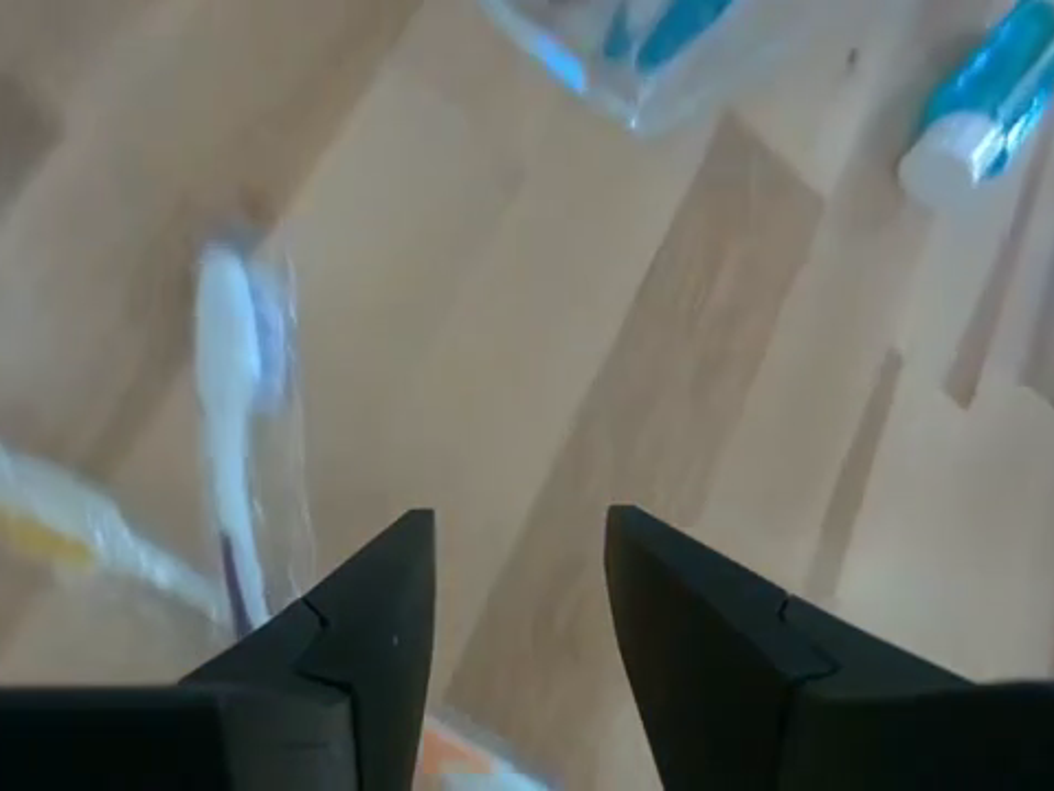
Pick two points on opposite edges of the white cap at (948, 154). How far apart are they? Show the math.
Real size: about 2.6 cm
Edge pixels: (922, 134), (982, 181)
Size in the image = sqrt((982 - 922)^2 + (181 - 134)^2) = 76 px
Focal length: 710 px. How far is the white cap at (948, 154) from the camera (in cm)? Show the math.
Depth = focal length * real size / size in the image = 710 * 2.6 / 76 = 24.3 cm
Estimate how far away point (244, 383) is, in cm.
14.9
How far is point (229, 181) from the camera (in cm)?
15.4
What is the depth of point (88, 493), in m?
0.139
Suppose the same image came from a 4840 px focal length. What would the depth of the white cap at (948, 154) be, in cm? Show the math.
Depth = focal length * real size / size in the image = 4840 * 2.6 / 76 = 165.6 cm
